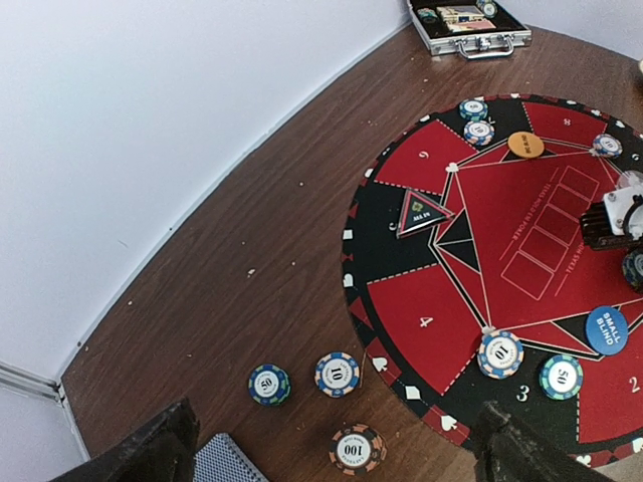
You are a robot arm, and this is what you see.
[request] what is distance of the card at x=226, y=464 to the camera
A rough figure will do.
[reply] The camera is 27 cm from the card at x=226, y=464.
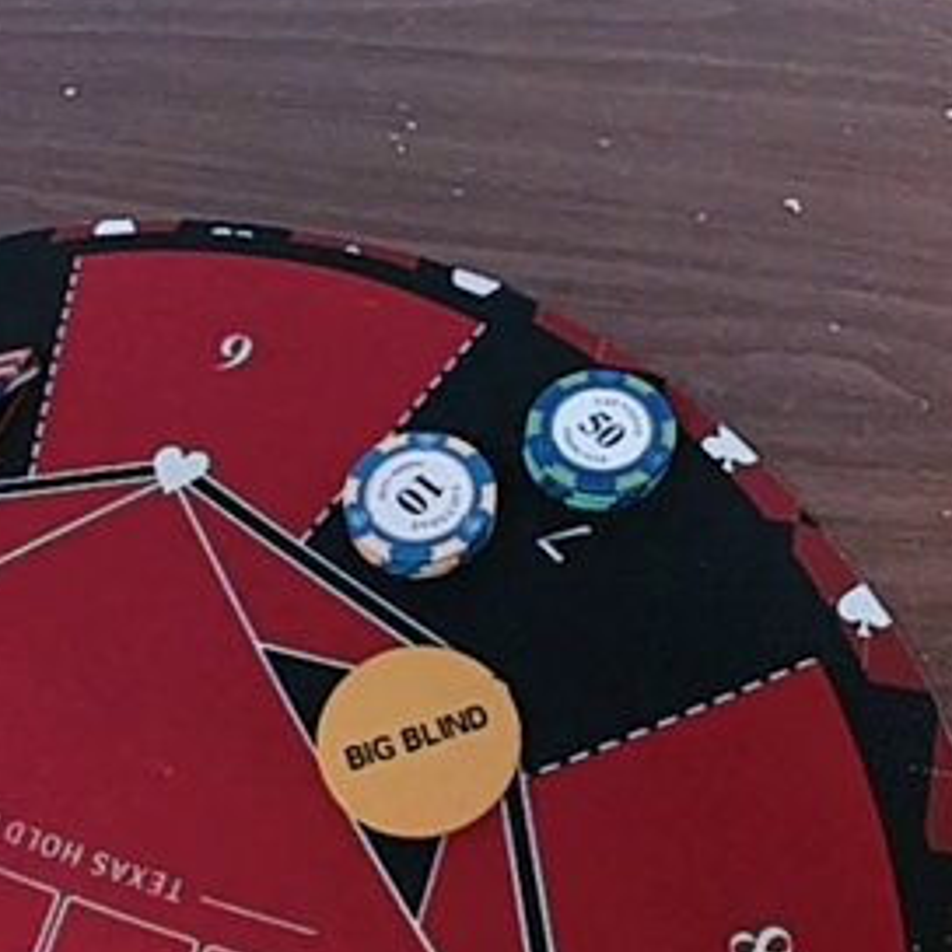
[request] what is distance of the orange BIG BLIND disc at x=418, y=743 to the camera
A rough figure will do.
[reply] The camera is 27 cm from the orange BIG BLIND disc at x=418, y=743.
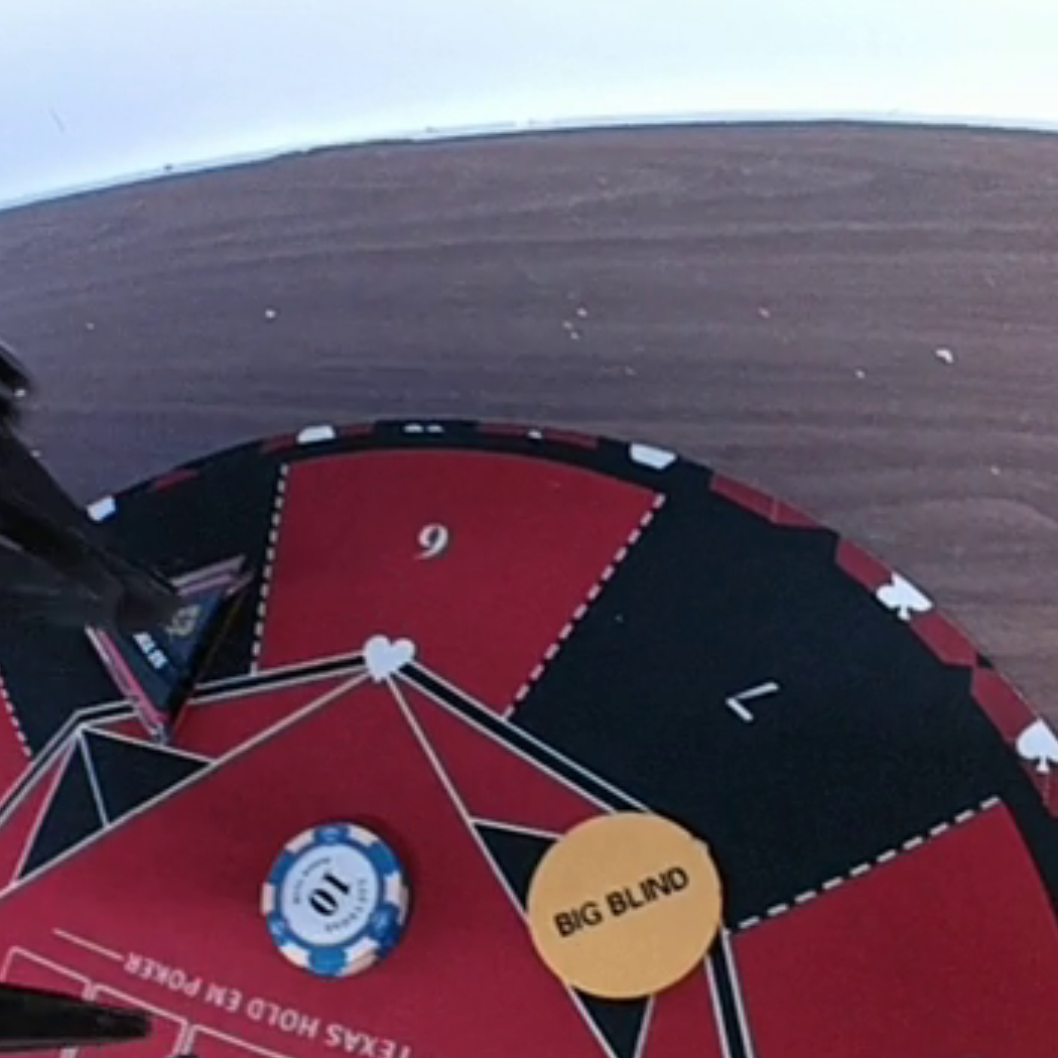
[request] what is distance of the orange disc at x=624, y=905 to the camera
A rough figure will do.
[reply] The camera is 25 cm from the orange disc at x=624, y=905.
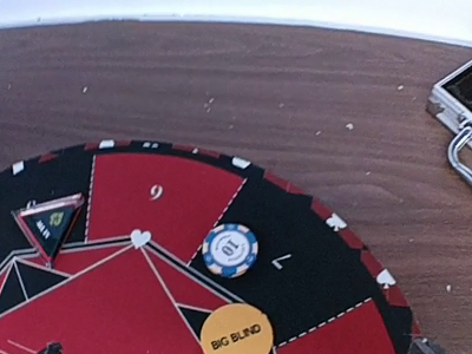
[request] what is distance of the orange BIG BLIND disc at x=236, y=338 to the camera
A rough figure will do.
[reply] The camera is 25 cm from the orange BIG BLIND disc at x=236, y=338.
